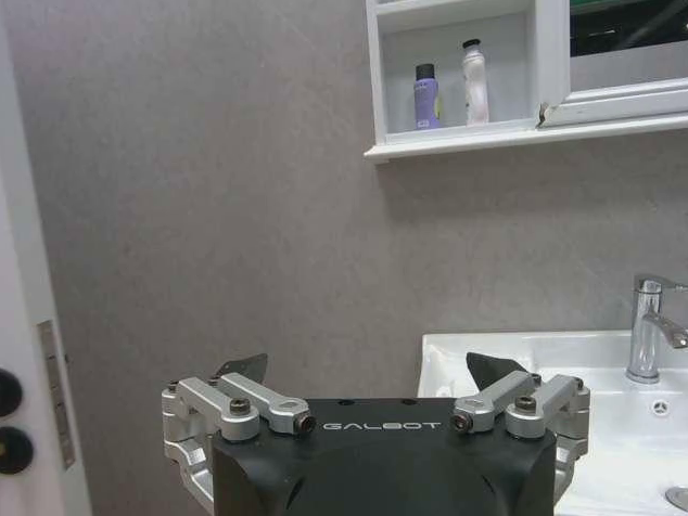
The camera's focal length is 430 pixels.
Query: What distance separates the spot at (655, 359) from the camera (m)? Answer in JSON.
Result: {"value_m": 0.743}
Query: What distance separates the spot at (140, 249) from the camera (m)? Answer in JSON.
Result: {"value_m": 1.012}
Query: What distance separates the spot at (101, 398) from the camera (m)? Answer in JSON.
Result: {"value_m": 1.092}
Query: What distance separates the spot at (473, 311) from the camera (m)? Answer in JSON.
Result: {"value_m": 0.873}
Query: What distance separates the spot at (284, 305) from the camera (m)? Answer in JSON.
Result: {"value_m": 0.962}
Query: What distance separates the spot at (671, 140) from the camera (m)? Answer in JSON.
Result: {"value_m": 0.752}
